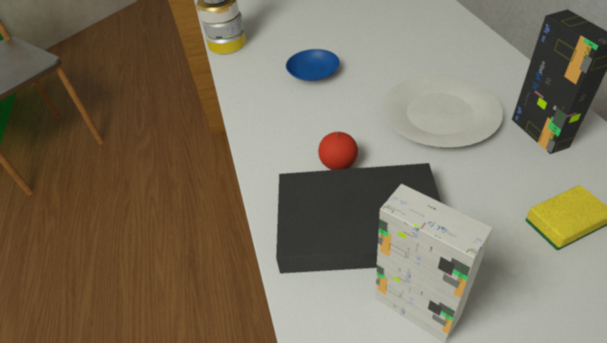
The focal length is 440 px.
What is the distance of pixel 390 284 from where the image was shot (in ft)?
1.576

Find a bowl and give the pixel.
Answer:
[312, 64]

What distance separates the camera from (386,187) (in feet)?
1.964

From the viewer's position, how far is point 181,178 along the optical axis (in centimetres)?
191.0

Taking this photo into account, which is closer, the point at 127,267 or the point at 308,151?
the point at 308,151

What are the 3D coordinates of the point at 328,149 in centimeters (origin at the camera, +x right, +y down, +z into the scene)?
(3.6, -3.2, 64.5)

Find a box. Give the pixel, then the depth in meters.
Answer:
[561, 79], 0.599 meters

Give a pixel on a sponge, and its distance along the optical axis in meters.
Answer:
[567,217], 0.551 meters

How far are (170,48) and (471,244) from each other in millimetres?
2659

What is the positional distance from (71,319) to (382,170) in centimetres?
135.0

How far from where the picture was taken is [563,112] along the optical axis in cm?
61.3

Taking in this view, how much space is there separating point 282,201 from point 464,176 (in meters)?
0.276

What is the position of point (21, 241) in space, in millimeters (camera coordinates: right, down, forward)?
(-1122, 281, 1743)

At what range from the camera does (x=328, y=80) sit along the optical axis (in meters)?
0.850

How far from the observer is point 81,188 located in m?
1.923

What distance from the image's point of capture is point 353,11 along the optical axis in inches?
40.69

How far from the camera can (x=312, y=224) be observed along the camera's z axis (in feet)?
1.858

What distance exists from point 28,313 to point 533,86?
5.512 feet
